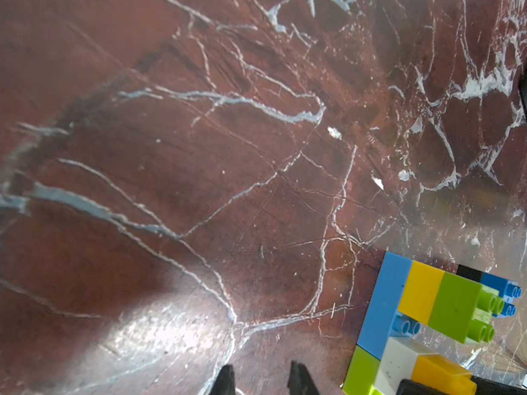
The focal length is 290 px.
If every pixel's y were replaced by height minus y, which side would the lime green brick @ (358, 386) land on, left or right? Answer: Right.
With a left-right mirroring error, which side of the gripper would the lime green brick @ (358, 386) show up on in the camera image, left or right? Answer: Left.
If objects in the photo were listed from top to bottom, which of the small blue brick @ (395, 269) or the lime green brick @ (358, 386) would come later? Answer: The lime green brick.
